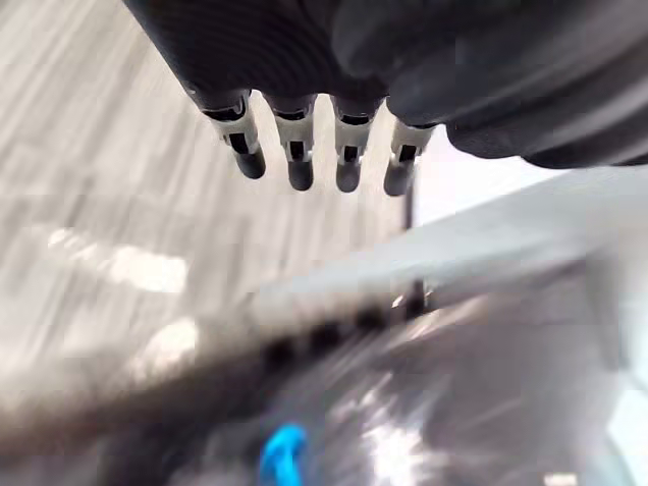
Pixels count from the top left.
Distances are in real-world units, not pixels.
The distance separating the spot at (504, 122) and the spot at (367, 103) is roughly 4.7 cm.
The spot at (598, 28) is at a depth of 4.1 cm.
The depth at the spot at (367, 103) is 9.6 cm.
The depth of the spot at (549, 285) is 20.4 cm.
For the spot at (455, 112) versus the spot at (300, 129), the deeper object is the spot at (300, 129).
The Euclidean distance from the spot at (549, 285) to the spot at (455, 112) measures 20.2 cm.
Seen from the camera, the spot at (273, 29) lies at a depth of 6.7 cm.
Seen from the camera, the spot at (504, 122) lies at a depth of 6.0 cm.
